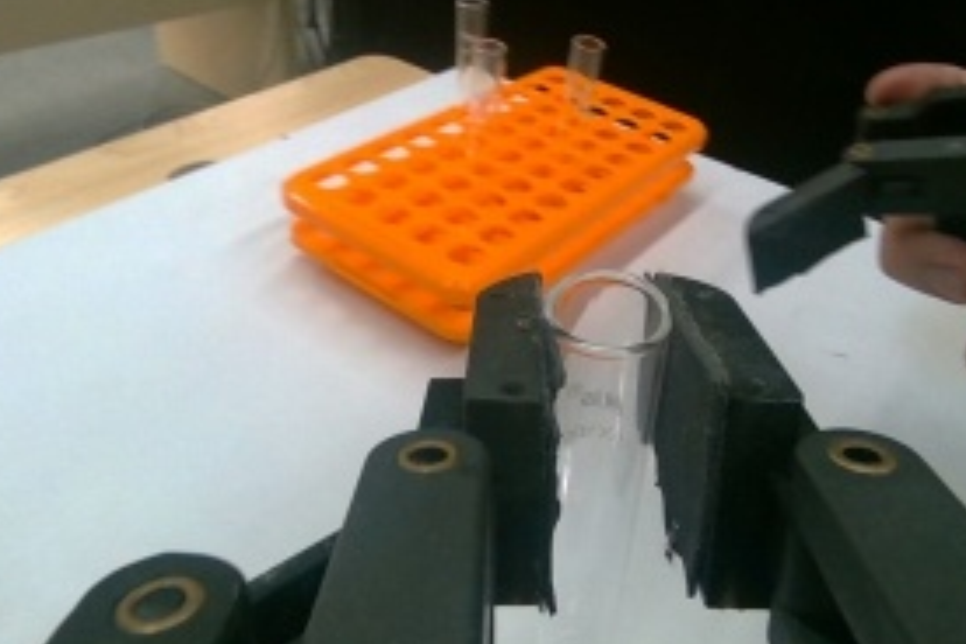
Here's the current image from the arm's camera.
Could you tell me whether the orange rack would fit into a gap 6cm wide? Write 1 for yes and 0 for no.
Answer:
0
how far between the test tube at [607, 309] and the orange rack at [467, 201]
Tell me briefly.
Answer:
27.6cm or so.
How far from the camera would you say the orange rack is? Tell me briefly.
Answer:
37.7cm.
